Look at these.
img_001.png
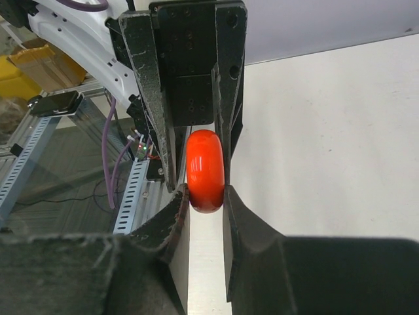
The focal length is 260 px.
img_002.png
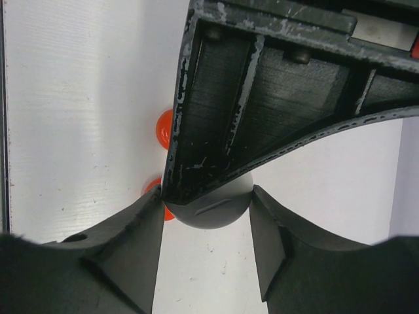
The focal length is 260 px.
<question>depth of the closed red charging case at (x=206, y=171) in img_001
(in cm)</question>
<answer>13.0cm</answer>
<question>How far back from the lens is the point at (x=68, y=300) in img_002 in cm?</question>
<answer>4.9cm</answer>
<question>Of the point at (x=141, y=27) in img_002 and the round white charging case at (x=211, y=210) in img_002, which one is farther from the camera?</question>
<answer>the point at (x=141, y=27) in img_002</answer>
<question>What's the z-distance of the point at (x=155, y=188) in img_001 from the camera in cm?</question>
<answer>51.0cm</answer>
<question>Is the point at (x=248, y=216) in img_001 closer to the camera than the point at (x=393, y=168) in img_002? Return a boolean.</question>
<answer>true</answer>
